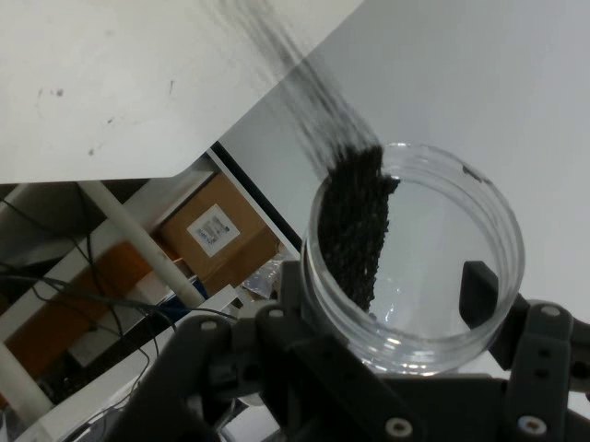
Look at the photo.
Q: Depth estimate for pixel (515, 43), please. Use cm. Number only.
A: 96.9
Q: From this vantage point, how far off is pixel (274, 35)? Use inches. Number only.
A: 25.0
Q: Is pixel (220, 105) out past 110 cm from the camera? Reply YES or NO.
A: NO.
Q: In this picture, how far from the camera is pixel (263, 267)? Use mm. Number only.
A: 1394
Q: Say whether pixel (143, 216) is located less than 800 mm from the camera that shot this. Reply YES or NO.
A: NO.
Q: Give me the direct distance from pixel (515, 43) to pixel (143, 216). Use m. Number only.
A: 0.837
